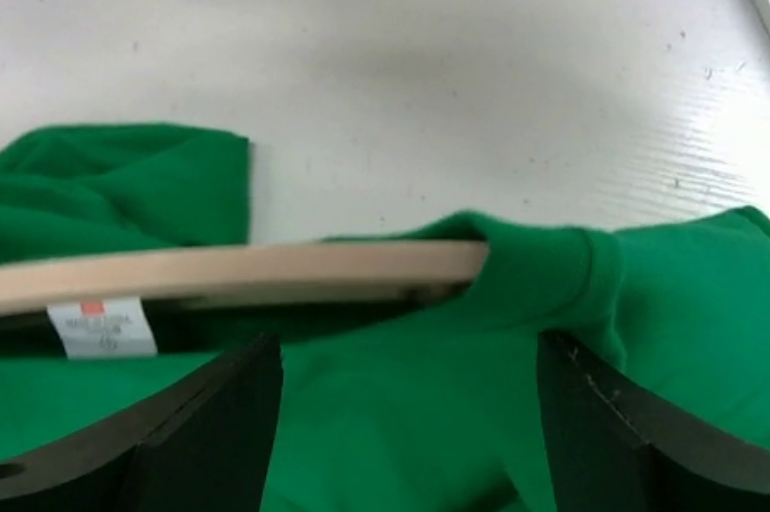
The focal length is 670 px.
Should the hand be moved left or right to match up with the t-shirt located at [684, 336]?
right

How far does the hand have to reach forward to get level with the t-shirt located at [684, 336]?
around 0.4 inches

